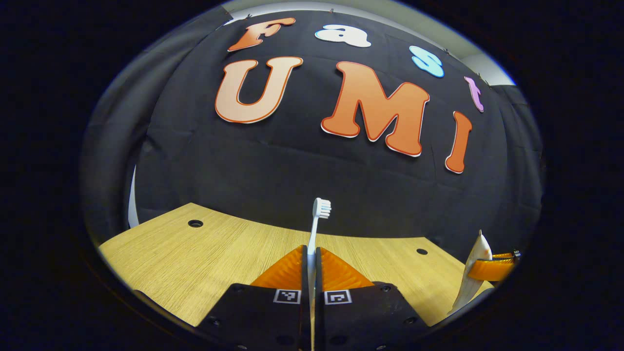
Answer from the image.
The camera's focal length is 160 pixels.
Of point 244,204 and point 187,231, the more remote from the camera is point 244,204.
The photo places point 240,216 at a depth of 56.6 centimetres.
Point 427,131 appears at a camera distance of 46.1 centimetres.
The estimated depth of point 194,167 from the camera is 50.5 centimetres.
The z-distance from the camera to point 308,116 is 46.4 centimetres.
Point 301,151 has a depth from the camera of 49.6 centimetres.
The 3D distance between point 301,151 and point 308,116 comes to 13.5 centimetres.
